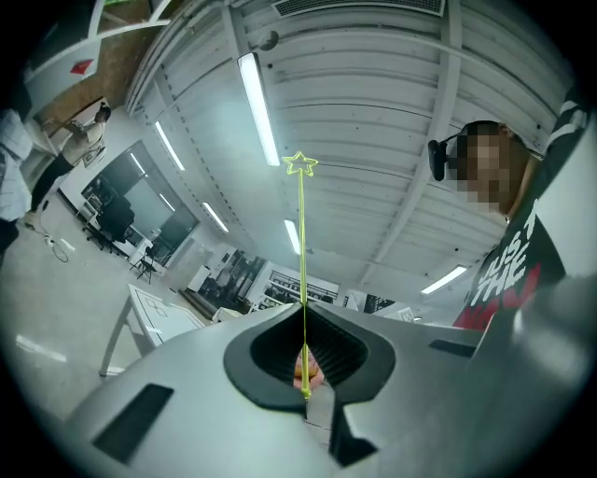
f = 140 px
Question: Between the surface at [395, 256] and the surface at [368, 244], how far is it? Roughly is fine.
Answer: The real-world distance between the surface at [368, 244] and the surface at [395, 256] is approximately 0.6 metres.

Question: Between the surface at [263, 202] and the surface at [332, 193], how far is it? Roughly is fine.
Answer: The real-world distance between the surface at [332, 193] and the surface at [263, 202] is approximately 1.6 metres.

Question: Between the surface at [414, 266] and the surface at [385, 211], how far is it? Roughly is fine.
Answer: The real-world distance between the surface at [385, 211] and the surface at [414, 266] is approximately 1.7 metres.

Question: please estimate depth for the surface at [385, 211]
Roughly is fine.
Answer: The surface at [385, 211] appears at a camera distance of 1.9 metres.

Question: By what amount is the surface at [414, 266] deeper than the surface at [332, 193]? Roughly is fine.
Answer: The range offset of the surface at [414, 266] beyond the surface at [332, 193] is 0.4 metres.

Question: What's farther from the viewpoint: the surface at [263, 202] or the surface at [199, 216]?
Answer: Of the surface at [263, 202] and the surface at [199, 216], the more remote from the camera is the surface at [199, 216].

Question: For this image, determine the depth of the surface at [368, 244]. Roughly is fine.
Answer: The z-distance from the camera to the surface at [368, 244] is 2.6 metres.

